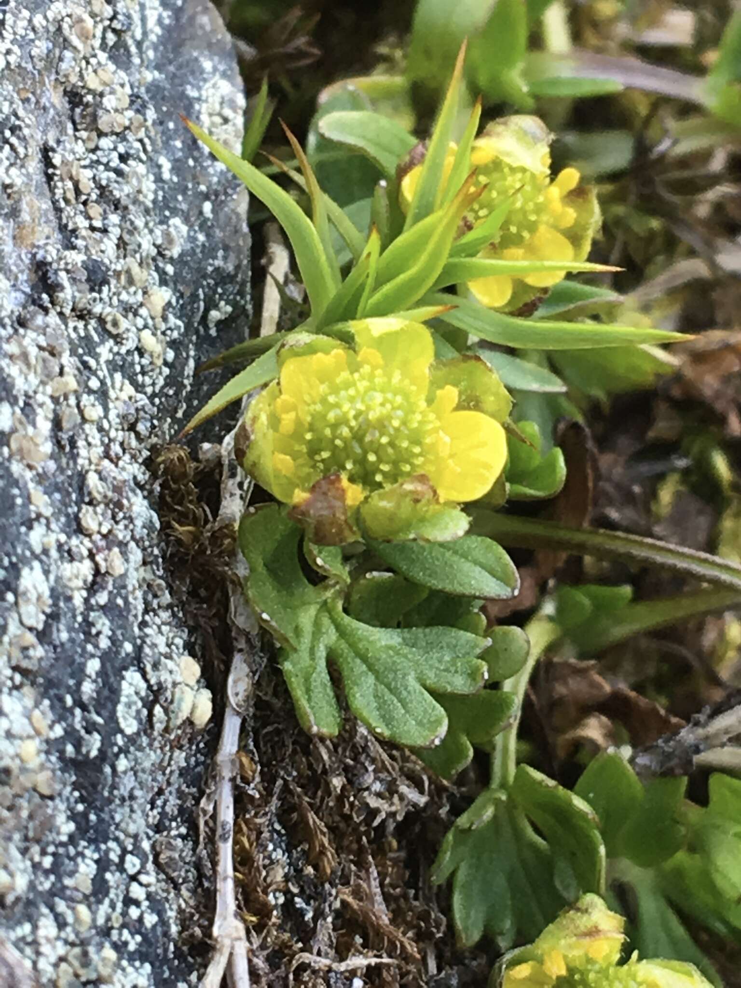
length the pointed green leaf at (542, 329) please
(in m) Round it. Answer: 0.01 m
